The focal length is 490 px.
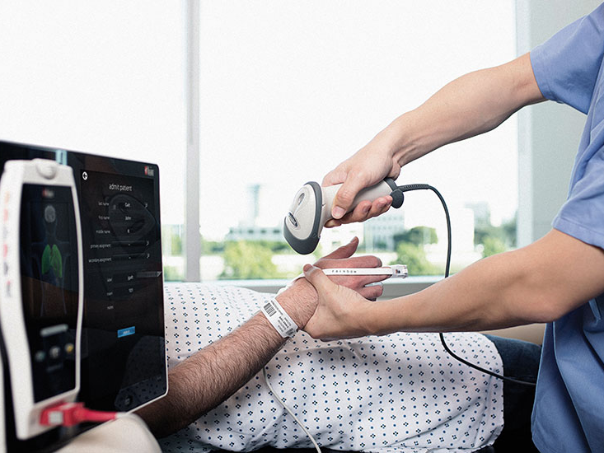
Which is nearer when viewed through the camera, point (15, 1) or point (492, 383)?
point (492, 383)

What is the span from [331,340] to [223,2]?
1.78 m

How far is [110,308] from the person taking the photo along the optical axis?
643 millimetres

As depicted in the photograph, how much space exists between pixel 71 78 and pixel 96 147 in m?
0.29

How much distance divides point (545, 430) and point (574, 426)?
6 cm

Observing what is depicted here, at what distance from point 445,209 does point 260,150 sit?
1.37 m

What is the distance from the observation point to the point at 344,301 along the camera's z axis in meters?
0.93

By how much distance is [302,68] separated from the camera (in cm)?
231

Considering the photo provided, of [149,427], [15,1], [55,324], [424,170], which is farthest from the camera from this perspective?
[424,170]

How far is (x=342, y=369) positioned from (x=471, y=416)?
1.14 ft

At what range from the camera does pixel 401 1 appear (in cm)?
239

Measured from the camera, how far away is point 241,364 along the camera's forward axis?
96cm

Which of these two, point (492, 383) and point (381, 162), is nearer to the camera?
point (381, 162)

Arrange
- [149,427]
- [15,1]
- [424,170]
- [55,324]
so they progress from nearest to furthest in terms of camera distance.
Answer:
[55,324] → [149,427] → [15,1] → [424,170]

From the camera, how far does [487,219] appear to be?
2581 mm

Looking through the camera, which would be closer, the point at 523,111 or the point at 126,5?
the point at 126,5

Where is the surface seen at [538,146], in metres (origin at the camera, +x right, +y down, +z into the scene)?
(1.16, -0.39, 2.39)

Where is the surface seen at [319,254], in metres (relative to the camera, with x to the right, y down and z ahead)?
(0.09, 0.14, 2.46)

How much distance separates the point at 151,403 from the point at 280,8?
1.96 meters

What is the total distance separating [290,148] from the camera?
2.32 m

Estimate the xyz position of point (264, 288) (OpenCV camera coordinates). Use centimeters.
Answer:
(-17, 28, 222)

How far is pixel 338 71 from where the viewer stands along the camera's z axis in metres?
2.34

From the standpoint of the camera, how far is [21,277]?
470mm
